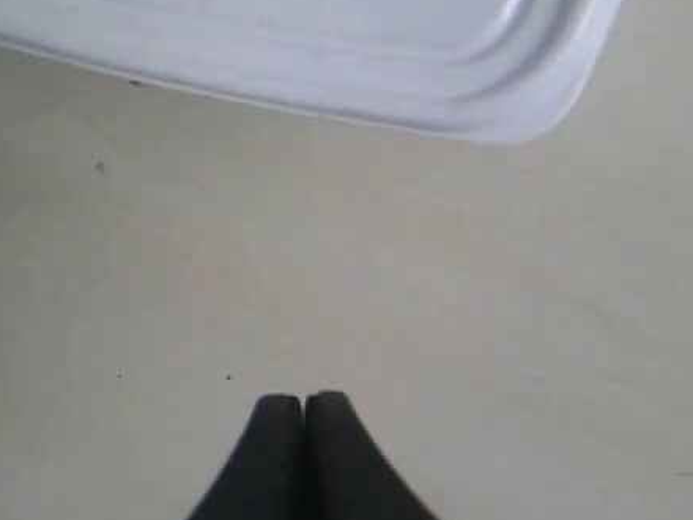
Prompt: How far is the spot at pixel (104, 293) from me, looking through this camera (inches)? Just the number.
Response: 10.6

Prompt: From this vantage point, how far off is the spot at pixel (659, 427) (inches)? Just the number.
Response: 7.9

Prompt: which is nearer, the spot at pixel (619, 475) or the spot at pixel (73, 286)
Response: spot at pixel (619, 475)

Prompt: Tell me the distance from the camera to the spot at pixel (82, 301). Measure in inches. Just the number.
Response: 10.8

Prompt: Tell me the distance from the viewpoint to the spot at pixel (484, 290). Measure in inches. Just the number.
Response: 8.5

Prompt: Estimate the real-world distance between the spot at pixel (659, 427) and the spot at pixel (619, 475). Measure in inches. Just the number.
Response: 0.6

Prompt: Checking: how far is the spot at pixel (496, 429) from my camera right now (inches)? Just the number.
Response: 8.5

